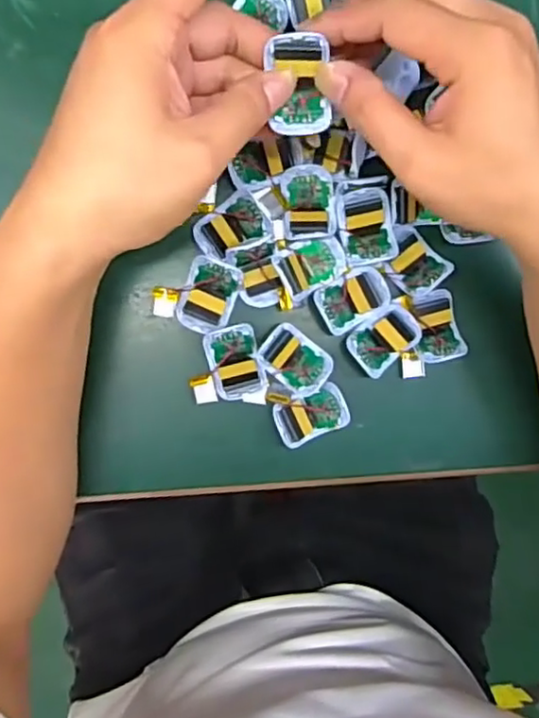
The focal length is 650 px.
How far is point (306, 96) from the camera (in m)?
0.29
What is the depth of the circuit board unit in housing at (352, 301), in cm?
38.0
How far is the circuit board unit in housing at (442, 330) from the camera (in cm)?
38.8
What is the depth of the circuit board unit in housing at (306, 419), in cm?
38.4
